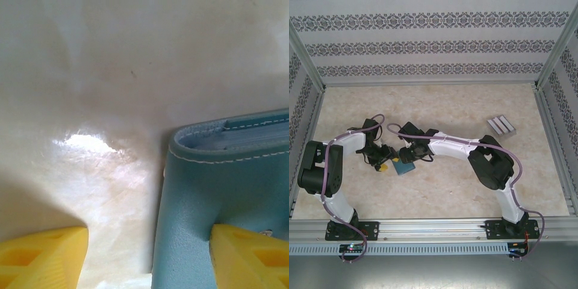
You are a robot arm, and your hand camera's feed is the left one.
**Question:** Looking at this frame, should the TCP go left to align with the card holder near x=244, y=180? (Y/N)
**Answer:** N.

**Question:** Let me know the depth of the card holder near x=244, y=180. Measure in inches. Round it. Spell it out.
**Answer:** Three inches.

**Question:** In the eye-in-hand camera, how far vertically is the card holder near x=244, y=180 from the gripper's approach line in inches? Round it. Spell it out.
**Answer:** One inch up.

